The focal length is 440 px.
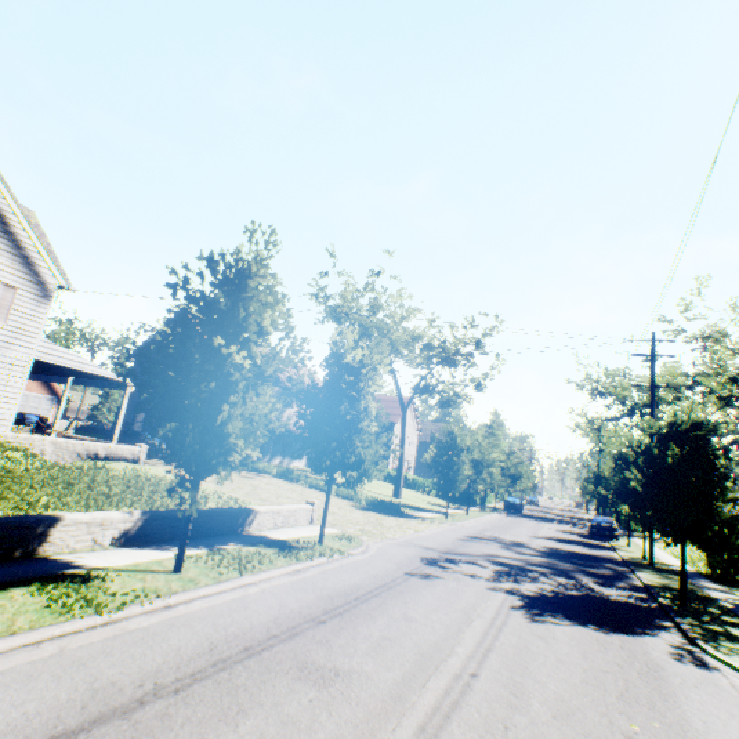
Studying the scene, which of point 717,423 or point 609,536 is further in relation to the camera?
point 609,536

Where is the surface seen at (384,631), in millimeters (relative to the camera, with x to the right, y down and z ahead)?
(263, 4709, 8035)

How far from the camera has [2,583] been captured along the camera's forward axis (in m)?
7.07

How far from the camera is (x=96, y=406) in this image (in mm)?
68906

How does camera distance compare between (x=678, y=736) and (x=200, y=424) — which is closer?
(x=678, y=736)

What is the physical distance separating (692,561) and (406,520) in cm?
1844

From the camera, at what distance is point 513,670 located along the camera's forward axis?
286 inches

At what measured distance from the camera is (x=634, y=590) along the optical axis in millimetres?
15947

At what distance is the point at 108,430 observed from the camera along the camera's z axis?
36925 mm

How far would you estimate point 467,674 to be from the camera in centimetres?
684

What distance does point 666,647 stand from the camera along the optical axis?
986 cm

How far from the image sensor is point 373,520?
77.0 ft

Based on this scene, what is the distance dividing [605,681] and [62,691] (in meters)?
7.83

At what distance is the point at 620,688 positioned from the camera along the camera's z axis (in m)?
7.27

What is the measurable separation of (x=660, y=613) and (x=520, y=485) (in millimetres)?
63224

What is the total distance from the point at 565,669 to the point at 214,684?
5.81 meters

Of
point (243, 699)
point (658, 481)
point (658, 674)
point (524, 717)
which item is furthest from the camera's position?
point (658, 481)

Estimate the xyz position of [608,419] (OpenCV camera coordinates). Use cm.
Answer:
(3137, 655, 5909)

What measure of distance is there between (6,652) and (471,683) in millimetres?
6146

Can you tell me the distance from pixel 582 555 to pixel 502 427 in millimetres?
52527

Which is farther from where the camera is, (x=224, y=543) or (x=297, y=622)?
(x=224, y=543)

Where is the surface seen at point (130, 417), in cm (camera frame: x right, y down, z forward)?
(-1989, 403, 3633)

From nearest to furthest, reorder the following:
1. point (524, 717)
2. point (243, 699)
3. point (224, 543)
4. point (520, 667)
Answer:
point (243, 699), point (524, 717), point (520, 667), point (224, 543)
